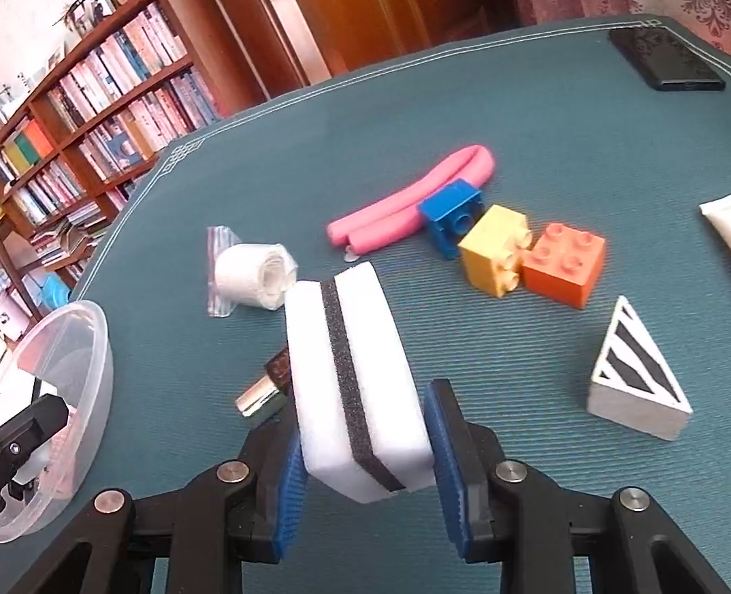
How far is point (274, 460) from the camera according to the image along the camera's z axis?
84 millimetres

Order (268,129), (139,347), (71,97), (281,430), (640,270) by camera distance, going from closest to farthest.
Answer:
(281,430)
(640,270)
(139,347)
(268,129)
(71,97)

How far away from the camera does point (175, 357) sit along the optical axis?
266 mm

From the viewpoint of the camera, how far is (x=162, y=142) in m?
1.276

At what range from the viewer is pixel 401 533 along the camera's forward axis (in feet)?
0.484

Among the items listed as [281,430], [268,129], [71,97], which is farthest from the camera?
[71,97]

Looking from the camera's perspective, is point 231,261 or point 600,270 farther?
point 231,261

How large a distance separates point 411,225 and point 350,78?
348 millimetres

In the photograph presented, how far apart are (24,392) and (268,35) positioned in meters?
1.291

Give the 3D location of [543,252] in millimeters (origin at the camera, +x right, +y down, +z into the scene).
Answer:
(83, -20, 181)

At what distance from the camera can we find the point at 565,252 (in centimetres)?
17.9

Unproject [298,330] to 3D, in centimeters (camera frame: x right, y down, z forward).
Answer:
(-2.0, 1.0, 12.1)

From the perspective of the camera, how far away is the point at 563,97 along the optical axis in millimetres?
293

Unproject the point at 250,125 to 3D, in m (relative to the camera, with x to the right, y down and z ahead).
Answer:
(-0.155, -0.228, 0.511)

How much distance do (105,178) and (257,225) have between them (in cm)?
152.2

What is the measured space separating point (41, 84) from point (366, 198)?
157.9cm

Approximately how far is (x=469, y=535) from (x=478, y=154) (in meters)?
0.229

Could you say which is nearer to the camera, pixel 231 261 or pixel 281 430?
pixel 281 430

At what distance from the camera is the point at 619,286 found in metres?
0.177

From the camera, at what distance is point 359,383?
0.106m

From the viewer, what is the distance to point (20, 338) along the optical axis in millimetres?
2248

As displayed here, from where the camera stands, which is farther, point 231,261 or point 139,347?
point 139,347

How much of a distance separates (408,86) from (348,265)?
0.260 m
